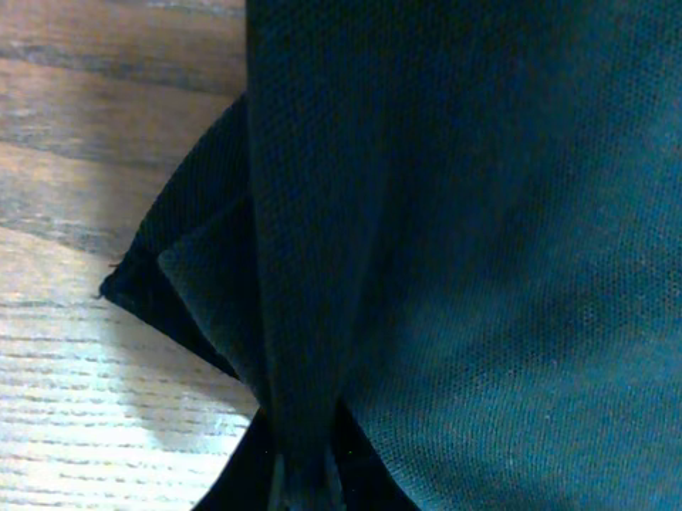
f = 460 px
Q: What depth does the camera see the spot at column 344, row 257 at?
A: The spot at column 344, row 257 sits about 7.9 cm away.
Q: camera to the spot at column 367, row 67 distance pls
A: Roughly 7.2 cm from the viewpoint.
Q: How much distance separates the camera from the spot at column 206, row 408?
A: About 9.5 cm from the camera.
Q: How far is the spot at column 206, row 408 away from the spot at column 172, row 159?
A: About 5.1 cm apart.
Q: How far back from the lens is the spot at column 13, row 301?
A: 8.4 cm, roughly.
Q: What's the distance to the spot at column 172, row 159 from the camera position?
A: About 7.9 cm.
Q: How far back from the lens is the spot at column 512, row 134?
A: 8.2 cm.
Q: how about the spot at column 630, row 391, is it farther than 4.6 cm from the camera
Yes or no?
A: yes
